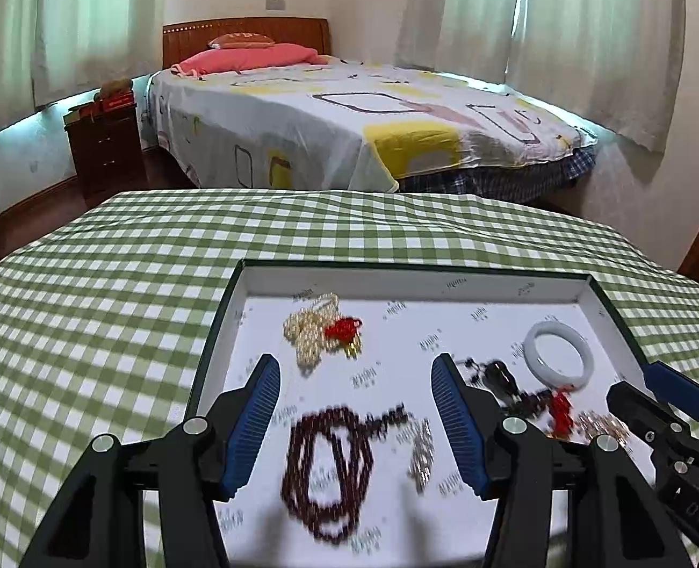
> Please tell me whether point (165, 165) or point (526, 403) is farther from the camera.
point (165, 165)
> Answer this for the image: point (207, 84) closer to the camera than point (144, 114)? Reply YES or NO.
YES
> Need depth of point (576, 410) from the camera. (Unit: mm)
192
> How far from the camera would you say point (609, 306) is in mm?
237
> Find the depth of point (280, 159). (Unit: mm)
610
